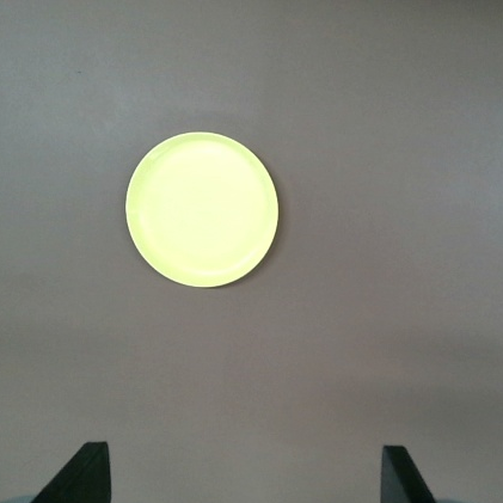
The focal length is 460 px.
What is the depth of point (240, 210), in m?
0.569
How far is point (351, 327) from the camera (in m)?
0.590
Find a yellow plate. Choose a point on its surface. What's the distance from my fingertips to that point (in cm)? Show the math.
Where the fingertips would meet: pixel (250, 457), depth ≈ 16.4 cm
Yellow plate: pixel (202, 203), depth ≈ 56.9 cm
Ahead = object depth − fingertip depth = 56.9 − 16.4 = 40.5 cm
Right of the fingertips ≈ -8.6 cm
Down from the fingertips ≈ -16.4 cm
Distance = √(ahead² + right² + down²) = √(40.5² + (-8.6)² + (-16.4)²) = 44.5 cm
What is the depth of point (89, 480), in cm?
13.3
